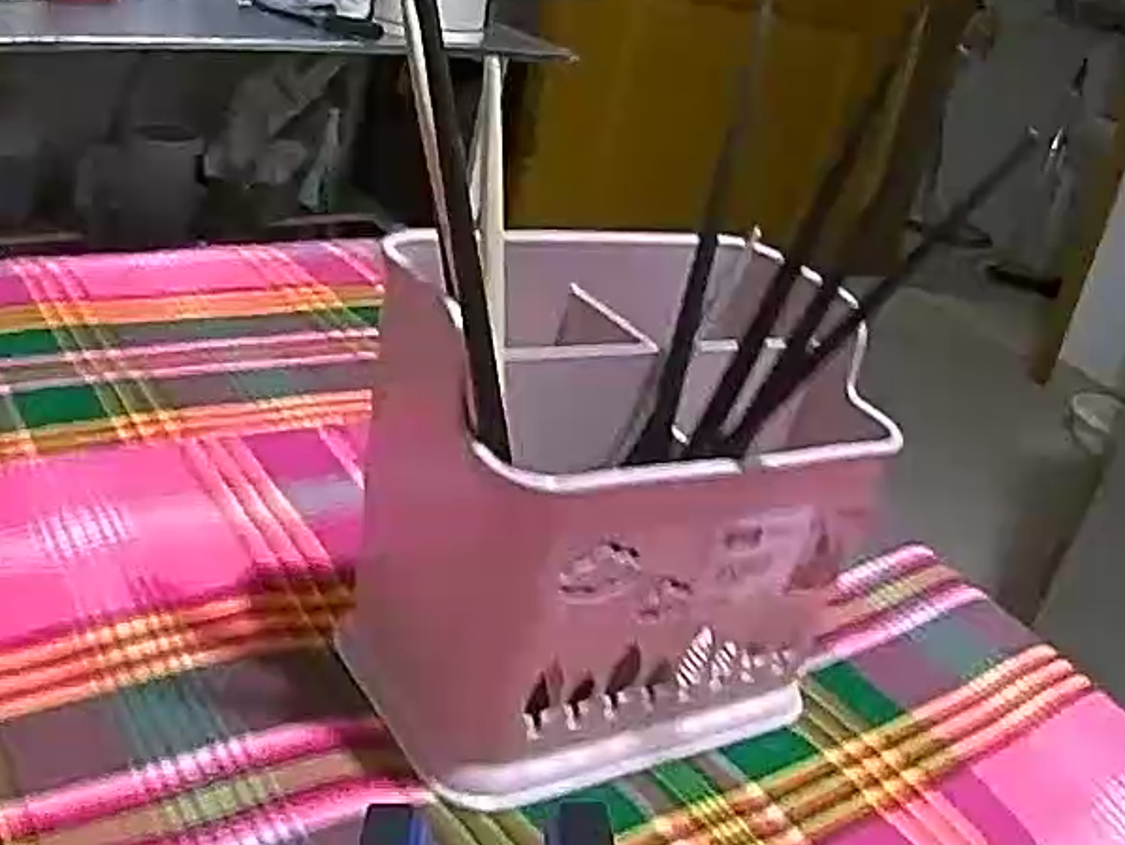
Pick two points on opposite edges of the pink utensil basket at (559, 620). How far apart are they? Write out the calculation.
Actual size: about 15.7 cm
Edge pixels: (365, 496), (854, 552)
Apparent size = sqrt((854 - 365)^2 + (552 - 496)^2) = 492 px
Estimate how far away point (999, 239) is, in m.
3.630
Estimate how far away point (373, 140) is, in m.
1.788
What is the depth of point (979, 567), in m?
2.038
